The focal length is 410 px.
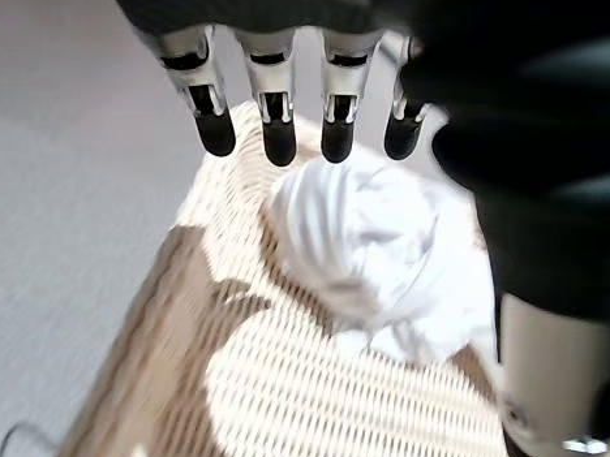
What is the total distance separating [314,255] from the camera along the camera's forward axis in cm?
26.6

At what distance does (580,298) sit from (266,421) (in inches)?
8.53

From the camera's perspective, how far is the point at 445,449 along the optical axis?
277mm

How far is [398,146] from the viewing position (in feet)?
0.524

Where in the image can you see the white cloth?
[383, 246]

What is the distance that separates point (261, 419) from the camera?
237 mm

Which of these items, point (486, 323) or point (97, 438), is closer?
point (97, 438)

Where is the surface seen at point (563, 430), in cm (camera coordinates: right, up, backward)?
(4.7, -3.7, -7.4)

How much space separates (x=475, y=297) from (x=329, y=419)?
130 millimetres

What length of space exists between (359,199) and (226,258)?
3.92 inches

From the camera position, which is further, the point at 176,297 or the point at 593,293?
the point at 176,297

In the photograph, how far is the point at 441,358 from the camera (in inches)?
11.55

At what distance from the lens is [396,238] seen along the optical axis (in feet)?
0.858

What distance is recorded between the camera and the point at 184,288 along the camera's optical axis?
0.683 feet

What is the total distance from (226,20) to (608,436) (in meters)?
0.103

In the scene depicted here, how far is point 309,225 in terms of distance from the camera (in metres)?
0.264

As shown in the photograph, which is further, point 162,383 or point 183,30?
point 162,383

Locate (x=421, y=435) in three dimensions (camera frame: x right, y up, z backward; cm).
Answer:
(8.1, -14.5, -27.6)
